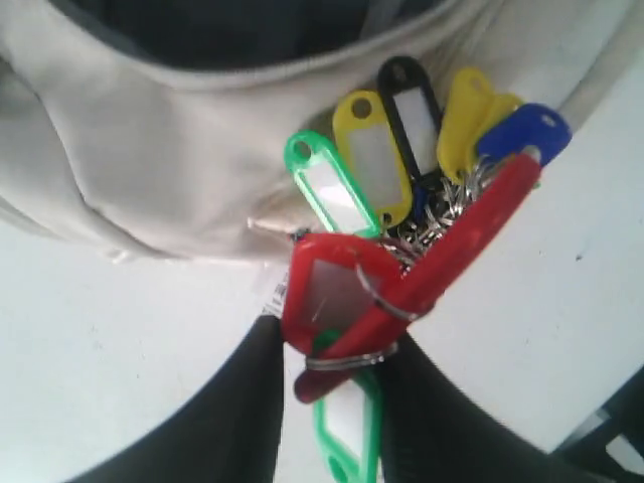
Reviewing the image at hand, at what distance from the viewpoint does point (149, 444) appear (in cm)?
6.8

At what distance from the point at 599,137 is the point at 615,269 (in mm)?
86

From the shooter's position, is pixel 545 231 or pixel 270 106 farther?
pixel 545 231

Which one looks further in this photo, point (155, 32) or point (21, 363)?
point (21, 363)

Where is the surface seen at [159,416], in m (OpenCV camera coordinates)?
(-0.126, 0.154, 0.392)

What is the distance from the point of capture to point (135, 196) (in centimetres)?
16.8

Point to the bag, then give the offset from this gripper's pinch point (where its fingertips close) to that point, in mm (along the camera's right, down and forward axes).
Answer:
[152,151], offset (-57, -54, 44)

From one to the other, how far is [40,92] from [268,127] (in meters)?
0.09

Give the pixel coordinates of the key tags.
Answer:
(401, 171)

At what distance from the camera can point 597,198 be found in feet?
1.06

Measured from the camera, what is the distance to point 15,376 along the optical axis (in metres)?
0.41

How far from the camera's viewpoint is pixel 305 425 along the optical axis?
0.37 meters

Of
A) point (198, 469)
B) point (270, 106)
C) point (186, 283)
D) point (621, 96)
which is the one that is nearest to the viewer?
point (198, 469)

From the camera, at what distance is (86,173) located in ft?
0.53

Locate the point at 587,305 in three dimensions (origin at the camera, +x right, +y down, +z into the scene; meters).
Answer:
(0.176, 0.057, 0.331)

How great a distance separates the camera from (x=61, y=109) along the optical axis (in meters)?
0.17

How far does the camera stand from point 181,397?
388mm

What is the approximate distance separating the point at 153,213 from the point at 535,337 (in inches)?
10.85

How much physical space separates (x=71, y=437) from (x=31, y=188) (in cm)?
31.9
